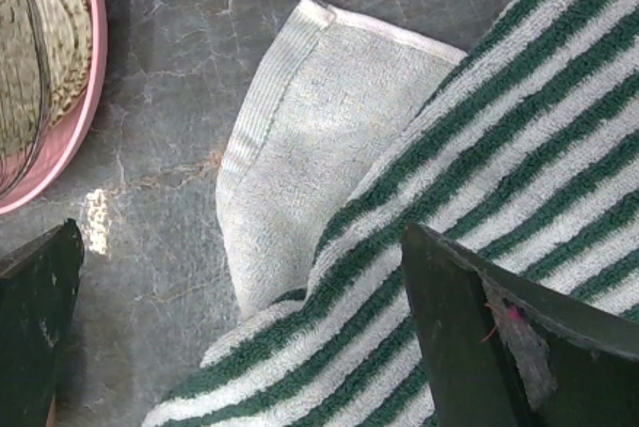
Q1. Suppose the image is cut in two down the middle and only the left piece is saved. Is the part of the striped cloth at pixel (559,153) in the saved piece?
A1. no

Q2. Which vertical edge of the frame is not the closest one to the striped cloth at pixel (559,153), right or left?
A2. left

